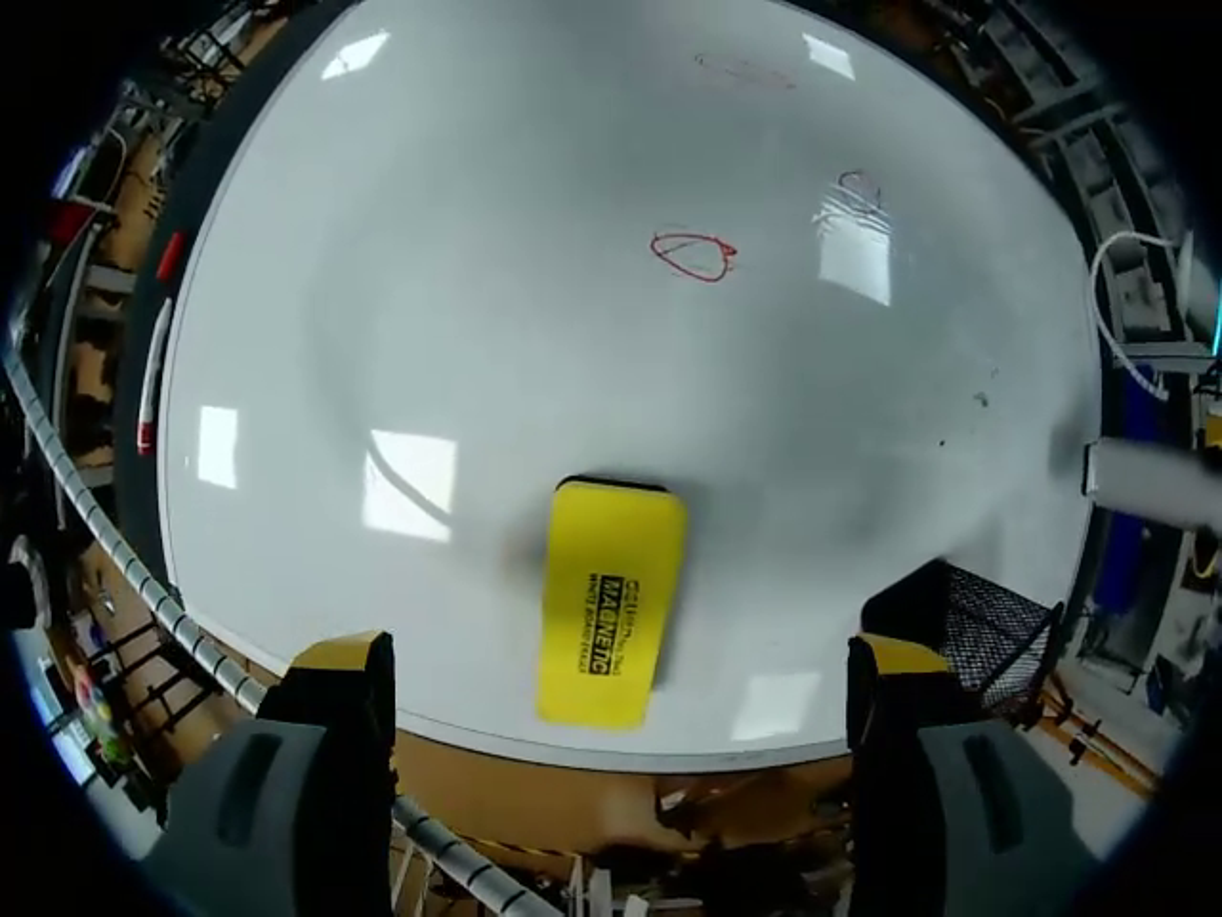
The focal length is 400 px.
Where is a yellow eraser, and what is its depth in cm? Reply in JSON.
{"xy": [613, 533], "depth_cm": 14.4}
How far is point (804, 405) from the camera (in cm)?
17.1
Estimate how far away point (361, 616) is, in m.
0.167
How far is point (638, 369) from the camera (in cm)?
16.4
